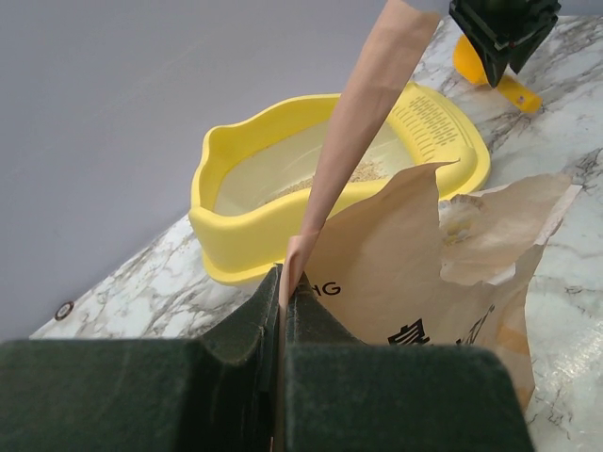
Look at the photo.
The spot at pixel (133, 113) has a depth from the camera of 62.0 cm.
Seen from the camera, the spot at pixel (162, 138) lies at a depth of 66.2 cm.
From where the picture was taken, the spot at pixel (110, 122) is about 60.9 cm away.
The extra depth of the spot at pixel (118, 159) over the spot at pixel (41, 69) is 10.4 cm.
